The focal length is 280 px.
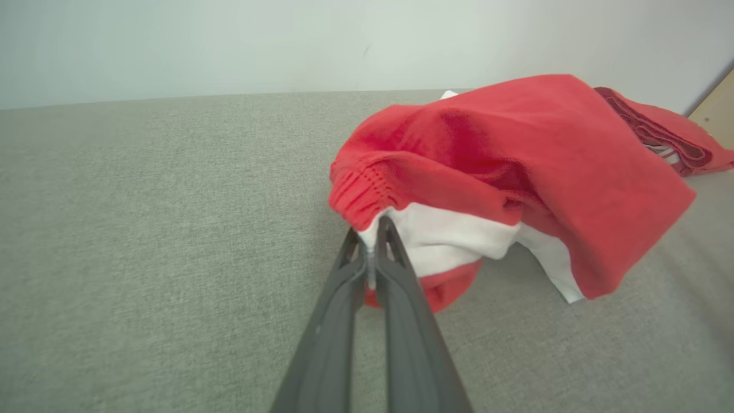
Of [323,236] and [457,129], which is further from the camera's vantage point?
[323,236]

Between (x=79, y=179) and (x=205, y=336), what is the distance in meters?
0.147

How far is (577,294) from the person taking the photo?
17.9cm

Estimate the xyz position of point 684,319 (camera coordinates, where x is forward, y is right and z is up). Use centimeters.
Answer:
(19.0, 22.4, -7.0)

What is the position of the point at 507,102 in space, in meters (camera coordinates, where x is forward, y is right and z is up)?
(0.147, 0.072, 0.063)

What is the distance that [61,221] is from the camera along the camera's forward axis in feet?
0.499

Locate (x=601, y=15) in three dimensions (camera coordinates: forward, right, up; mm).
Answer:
(552, 478, 427)

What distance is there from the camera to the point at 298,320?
141mm

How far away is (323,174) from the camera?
0.699 feet

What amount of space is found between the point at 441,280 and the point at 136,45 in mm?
487

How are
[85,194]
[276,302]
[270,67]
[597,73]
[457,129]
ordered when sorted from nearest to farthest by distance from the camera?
[457,129], [276,302], [85,194], [270,67], [597,73]

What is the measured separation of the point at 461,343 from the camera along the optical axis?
0.491ft

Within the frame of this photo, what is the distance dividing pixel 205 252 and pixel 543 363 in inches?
7.74

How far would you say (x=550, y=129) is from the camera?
0.123m

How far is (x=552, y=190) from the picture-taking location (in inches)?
4.75

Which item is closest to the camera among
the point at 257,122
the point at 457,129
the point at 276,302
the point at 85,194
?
the point at 457,129

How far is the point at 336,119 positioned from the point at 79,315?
9.22 inches

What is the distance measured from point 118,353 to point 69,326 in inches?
1.13

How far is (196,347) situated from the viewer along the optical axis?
12.5 cm

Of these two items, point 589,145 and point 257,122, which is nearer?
point 589,145

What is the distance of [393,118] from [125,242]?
0.159m

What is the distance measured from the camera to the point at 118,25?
1.087 ft
